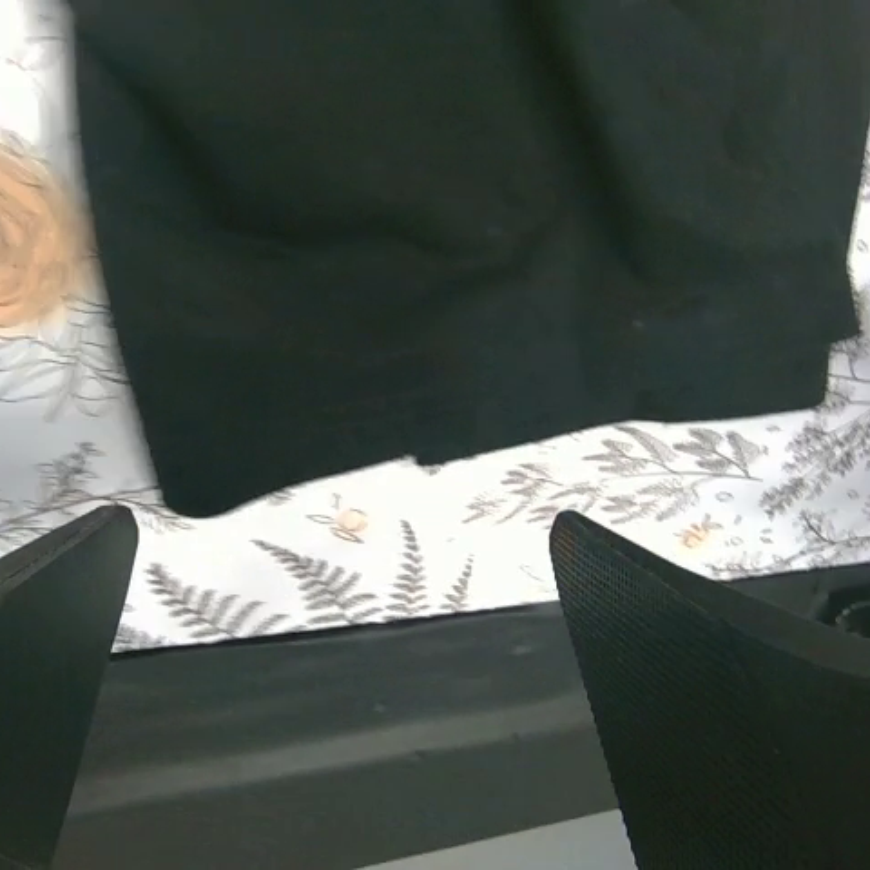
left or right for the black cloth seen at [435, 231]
Right.
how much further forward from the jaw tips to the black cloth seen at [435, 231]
Around 0.060 m.
